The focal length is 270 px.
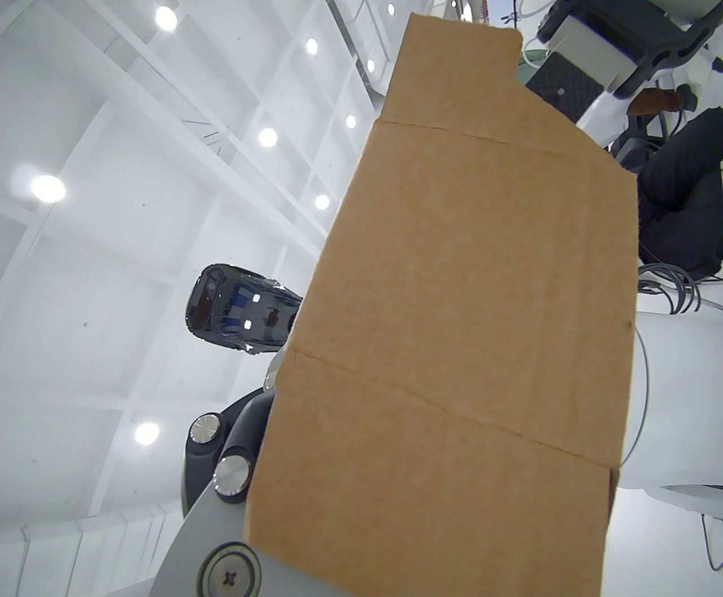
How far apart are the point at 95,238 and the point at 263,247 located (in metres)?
2.397

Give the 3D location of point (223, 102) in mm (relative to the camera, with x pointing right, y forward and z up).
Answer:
(-1870, 4139, 2904)

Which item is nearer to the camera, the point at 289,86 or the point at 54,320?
the point at 54,320

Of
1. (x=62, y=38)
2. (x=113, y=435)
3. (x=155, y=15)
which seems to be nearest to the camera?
(x=62, y=38)

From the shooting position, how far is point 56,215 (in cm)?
309.1

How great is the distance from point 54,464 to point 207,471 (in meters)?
5.641

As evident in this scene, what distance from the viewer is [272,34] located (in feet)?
14.560

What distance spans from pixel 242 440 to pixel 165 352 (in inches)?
205.72

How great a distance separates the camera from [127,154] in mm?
3535

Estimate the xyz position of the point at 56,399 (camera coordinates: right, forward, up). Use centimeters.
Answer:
(-380.9, 339.5, -149.1)

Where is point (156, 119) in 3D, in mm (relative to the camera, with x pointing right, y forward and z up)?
(-2396, 3364, 2162)

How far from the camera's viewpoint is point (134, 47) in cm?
313.1

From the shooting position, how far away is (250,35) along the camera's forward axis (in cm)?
411.1

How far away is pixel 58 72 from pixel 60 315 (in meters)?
2.948

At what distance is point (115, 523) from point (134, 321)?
10.194ft

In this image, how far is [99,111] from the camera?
3.237m

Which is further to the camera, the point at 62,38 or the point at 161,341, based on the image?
the point at 161,341

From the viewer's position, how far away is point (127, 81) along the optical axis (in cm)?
305.6

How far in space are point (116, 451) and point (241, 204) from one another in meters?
4.311

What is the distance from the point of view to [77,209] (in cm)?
323.7

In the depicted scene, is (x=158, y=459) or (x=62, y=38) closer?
(x=62, y=38)

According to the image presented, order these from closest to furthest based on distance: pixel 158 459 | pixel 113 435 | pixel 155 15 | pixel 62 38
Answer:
pixel 62 38 < pixel 155 15 < pixel 113 435 < pixel 158 459

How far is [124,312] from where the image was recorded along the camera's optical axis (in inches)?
152.86
